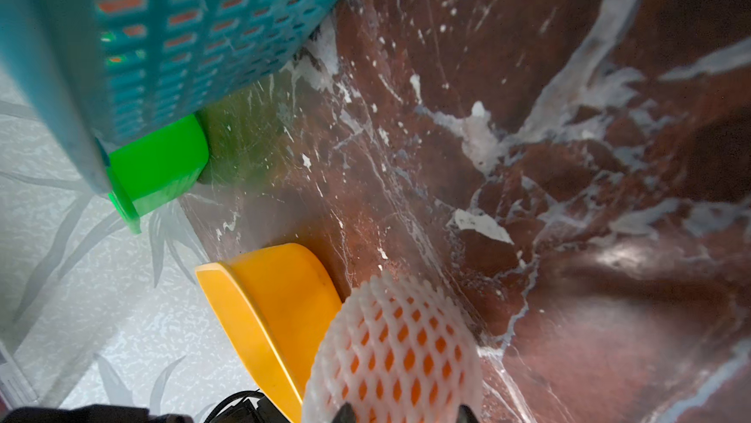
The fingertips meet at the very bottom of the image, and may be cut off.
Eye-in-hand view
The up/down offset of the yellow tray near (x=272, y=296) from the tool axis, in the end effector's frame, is 3 cm down.
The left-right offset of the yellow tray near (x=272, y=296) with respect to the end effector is 9 cm left.
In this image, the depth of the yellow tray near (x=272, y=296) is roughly 20 cm.
